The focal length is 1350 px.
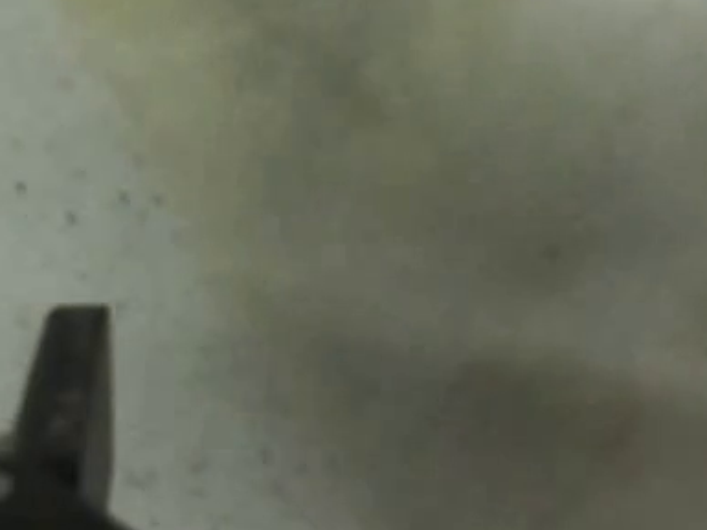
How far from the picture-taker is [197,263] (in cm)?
22.4

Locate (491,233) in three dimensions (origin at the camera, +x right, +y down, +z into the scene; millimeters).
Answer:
(22, -5, 227)

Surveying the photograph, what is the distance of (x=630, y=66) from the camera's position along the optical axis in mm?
218

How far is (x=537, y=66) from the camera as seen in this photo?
0.706 ft

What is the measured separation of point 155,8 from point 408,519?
0.105 metres

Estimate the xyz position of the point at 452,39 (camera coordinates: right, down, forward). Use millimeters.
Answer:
(15, -35, 210)

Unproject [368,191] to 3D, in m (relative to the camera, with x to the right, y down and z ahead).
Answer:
(0.002, -0.012, 0.221)

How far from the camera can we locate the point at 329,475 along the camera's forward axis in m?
0.244

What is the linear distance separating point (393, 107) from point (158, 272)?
0.157ft

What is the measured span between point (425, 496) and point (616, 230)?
5.9 centimetres

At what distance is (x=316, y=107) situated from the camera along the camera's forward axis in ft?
0.700

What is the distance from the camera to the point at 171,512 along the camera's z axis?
24.4 centimetres

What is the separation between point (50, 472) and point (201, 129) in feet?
0.336

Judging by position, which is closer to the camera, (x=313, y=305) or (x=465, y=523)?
(x=313, y=305)

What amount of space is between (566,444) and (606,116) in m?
0.061

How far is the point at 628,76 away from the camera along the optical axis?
218mm

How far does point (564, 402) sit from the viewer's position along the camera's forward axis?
9.55 inches

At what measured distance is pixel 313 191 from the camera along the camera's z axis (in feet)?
0.723

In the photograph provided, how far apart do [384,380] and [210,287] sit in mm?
35
